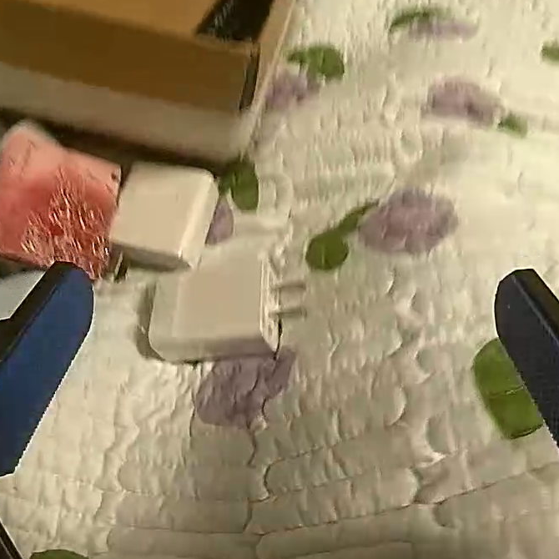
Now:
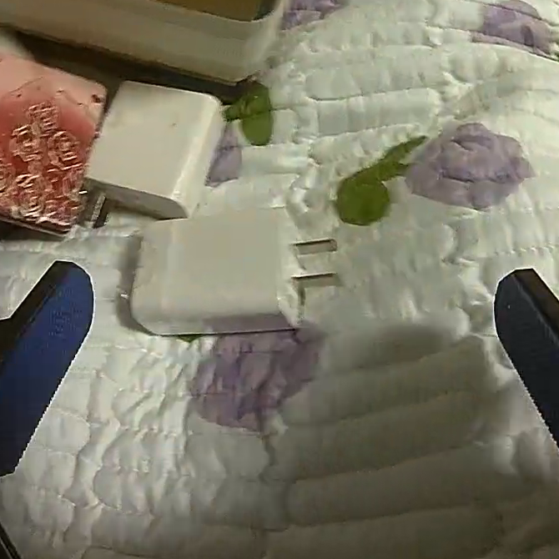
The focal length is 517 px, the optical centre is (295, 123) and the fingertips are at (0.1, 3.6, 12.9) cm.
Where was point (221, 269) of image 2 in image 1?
[217, 307]
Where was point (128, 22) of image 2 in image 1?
[136, 114]
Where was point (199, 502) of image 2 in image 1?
[201, 484]
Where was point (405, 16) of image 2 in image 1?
[364, 100]
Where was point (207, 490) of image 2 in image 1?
[206, 474]
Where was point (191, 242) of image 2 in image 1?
[193, 288]
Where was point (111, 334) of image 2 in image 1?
[131, 360]
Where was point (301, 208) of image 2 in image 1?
[280, 259]
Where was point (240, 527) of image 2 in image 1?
[231, 501]
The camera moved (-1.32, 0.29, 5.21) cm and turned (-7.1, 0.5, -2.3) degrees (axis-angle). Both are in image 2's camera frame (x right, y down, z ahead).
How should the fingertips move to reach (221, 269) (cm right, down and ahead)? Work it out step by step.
In image 1: (217, 307)
Lens distortion: too large to triangulate
Depth ≈ 15.6 cm
Right of the camera ≈ -2.3 cm
Down from the camera ≈ 4.6 cm
From the fingertips = (right, down, depth) − fingertips = (-2.3, 4.6, 15.6) − (0.1, 3.6, 12.9) = (-2.4, 1.0, 2.7) cm
Between the fingers? no
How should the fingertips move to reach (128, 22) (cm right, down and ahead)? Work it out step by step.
In image 1: (136, 114)
Lens distortion: too large to triangulate
Depth ≈ 19.3 cm
Right of the camera ≈ -6.5 cm
Down from the camera ≈ -4.0 cm
From the fingertips = (right, down, depth) − fingertips = (-6.5, -4.0, 19.3) − (0.1, 3.6, 12.9) = (-6.6, -7.6, 6.4) cm
Between the fingers? no
